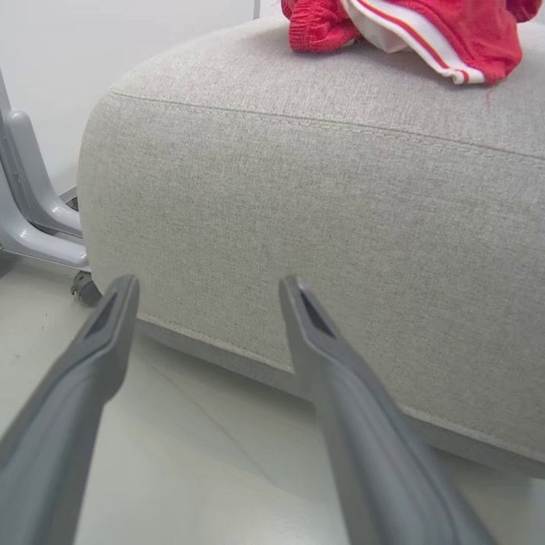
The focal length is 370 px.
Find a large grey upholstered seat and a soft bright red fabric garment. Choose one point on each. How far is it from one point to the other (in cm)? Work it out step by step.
Large grey upholstered seat: at (480, 213), depth: about 21.7 cm
Soft bright red fabric garment: at (459, 32), depth: about 23.1 cm
Offset in the image plane: about 11.8 cm
Depth offset = 23.1 - 21.7 = 1.4 cm
Straight-line distance = sqrt(offset in the image plane^2 + depth offset^2) = sqrt(11.8^2 + 1.4^2) = 11.9 cm
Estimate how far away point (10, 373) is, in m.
0.478
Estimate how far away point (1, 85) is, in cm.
51.7
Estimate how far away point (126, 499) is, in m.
0.367
